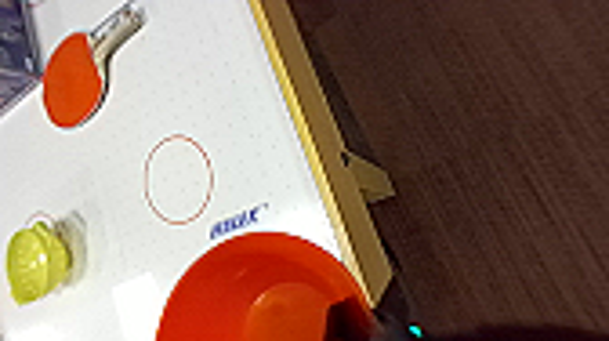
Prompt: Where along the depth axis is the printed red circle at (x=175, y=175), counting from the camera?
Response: 45.7cm

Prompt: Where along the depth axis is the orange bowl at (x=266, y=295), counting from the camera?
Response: 20.6cm

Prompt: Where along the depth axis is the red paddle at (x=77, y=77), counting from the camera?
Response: 53.1cm

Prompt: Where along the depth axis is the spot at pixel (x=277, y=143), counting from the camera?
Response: 39.3cm

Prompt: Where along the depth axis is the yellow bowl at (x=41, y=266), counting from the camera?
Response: 52.8cm

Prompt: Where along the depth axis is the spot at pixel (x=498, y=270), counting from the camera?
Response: 94.5cm

